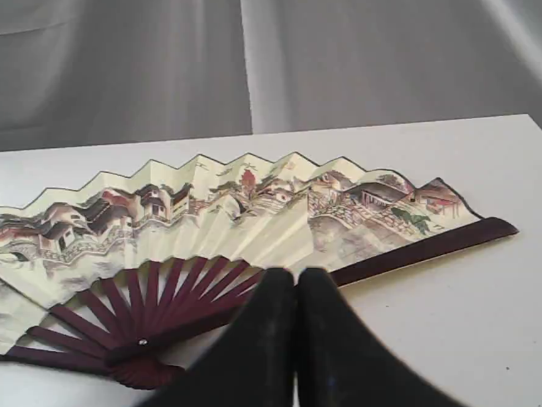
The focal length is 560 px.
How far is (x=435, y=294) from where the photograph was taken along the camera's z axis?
40.4 centimetres

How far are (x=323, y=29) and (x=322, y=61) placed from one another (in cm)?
8.0

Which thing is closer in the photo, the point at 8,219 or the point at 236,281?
the point at 236,281

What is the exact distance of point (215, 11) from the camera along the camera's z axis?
1.310m

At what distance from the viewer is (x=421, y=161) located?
1.901ft

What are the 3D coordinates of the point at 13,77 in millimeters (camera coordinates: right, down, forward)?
(-654, -321, 1424)

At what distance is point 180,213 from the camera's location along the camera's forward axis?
0.535m

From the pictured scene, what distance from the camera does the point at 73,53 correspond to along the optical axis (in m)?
1.384

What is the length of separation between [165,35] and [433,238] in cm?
107.0

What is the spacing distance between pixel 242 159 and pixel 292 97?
2.698ft

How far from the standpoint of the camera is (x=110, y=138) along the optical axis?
1.500 meters

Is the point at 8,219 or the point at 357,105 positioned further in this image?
the point at 357,105

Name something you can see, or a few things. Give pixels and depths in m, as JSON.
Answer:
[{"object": "fan", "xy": [190, 228], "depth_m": 0.509}]

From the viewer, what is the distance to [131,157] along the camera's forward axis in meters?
0.677

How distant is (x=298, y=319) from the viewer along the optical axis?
9.6cm

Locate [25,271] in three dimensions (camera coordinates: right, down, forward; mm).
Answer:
(-208, 57, 486)

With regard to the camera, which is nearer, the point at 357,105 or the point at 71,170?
the point at 71,170

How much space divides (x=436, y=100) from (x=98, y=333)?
1.195 meters
